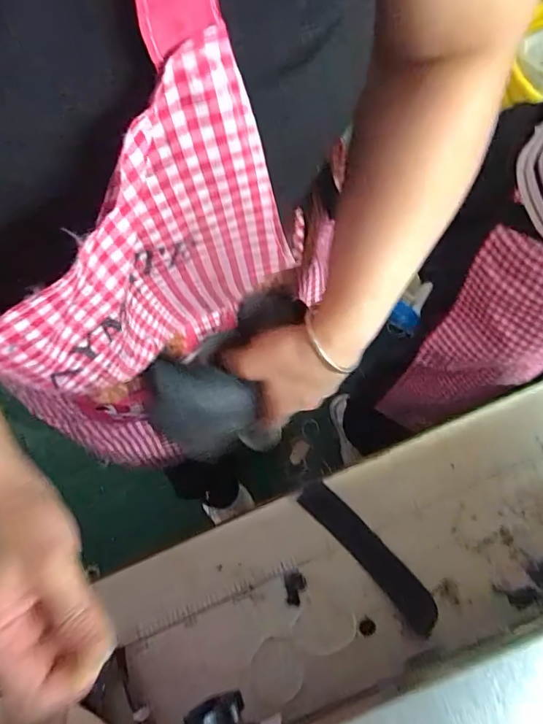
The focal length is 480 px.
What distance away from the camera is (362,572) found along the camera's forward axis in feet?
1.562

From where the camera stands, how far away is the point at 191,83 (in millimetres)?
171

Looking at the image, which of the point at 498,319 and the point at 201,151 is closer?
the point at 201,151

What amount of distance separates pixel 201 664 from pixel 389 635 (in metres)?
0.180

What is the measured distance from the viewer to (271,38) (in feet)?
0.591

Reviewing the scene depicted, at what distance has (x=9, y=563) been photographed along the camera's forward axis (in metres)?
0.253

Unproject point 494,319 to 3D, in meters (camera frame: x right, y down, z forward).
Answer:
(0.236, -0.045, 0.505)

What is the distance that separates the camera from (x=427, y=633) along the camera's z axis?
45.8cm

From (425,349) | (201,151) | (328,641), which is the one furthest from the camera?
(425,349)

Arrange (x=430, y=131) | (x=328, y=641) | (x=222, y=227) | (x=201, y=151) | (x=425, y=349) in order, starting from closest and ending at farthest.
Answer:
(x=201, y=151) < (x=222, y=227) < (x=430, y=131) < (x=328, y=641) < (x=425, y=349)

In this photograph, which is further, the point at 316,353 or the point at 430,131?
the point at 316,353

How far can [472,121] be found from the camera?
288 mm

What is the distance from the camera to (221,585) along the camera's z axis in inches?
18.80

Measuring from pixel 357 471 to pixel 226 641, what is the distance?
210 millimetres

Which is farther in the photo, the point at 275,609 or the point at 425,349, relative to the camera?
the point at 425,349

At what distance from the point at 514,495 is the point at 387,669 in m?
0.214

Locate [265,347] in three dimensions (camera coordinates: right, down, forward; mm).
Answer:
(-5, -11, 362)

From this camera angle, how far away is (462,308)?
0.536 m

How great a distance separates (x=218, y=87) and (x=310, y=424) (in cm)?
113.4

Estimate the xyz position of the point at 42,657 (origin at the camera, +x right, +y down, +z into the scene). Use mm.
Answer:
(-120, 155, 250)

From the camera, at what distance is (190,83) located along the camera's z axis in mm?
171

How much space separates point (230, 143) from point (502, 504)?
46.5 centimetres

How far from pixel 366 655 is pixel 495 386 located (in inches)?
13.03
